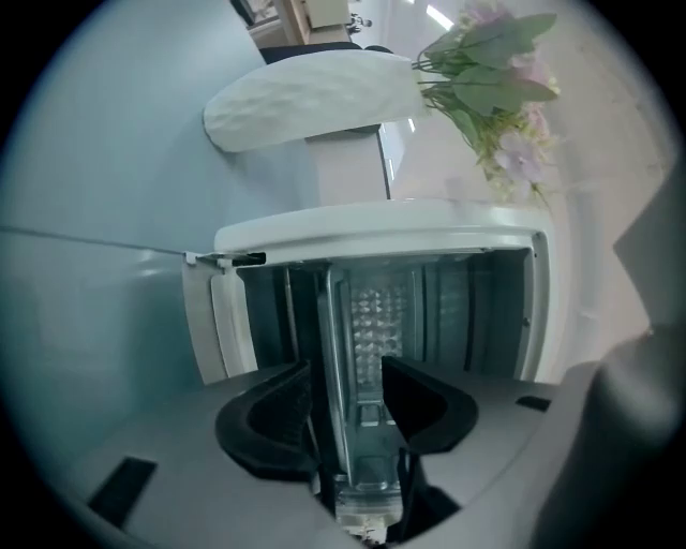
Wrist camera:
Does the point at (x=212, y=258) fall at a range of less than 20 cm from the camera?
yes
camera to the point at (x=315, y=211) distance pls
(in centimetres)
8.1
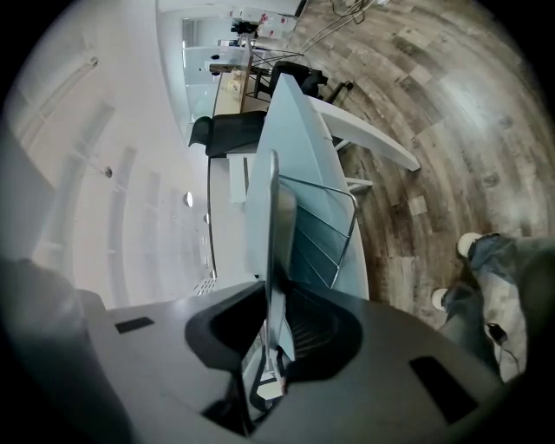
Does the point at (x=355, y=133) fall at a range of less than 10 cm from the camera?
no
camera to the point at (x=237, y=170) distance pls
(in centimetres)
85.2
